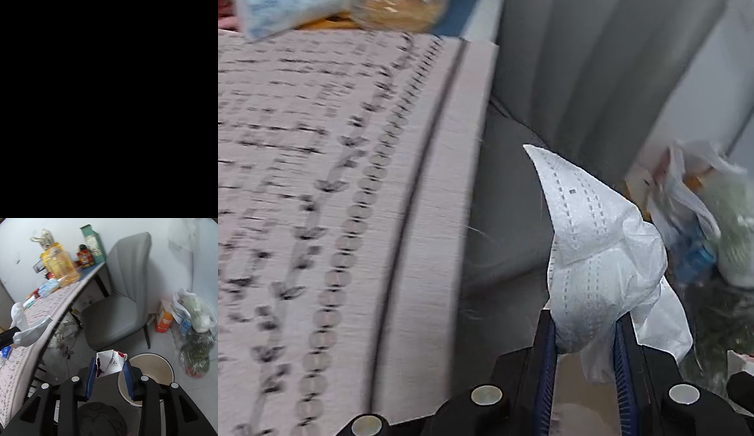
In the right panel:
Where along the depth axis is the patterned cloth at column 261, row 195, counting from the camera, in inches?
9.0 inches

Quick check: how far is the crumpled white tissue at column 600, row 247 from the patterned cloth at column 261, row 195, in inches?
8.5 inches

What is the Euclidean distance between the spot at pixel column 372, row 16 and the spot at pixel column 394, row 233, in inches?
12.0 inches

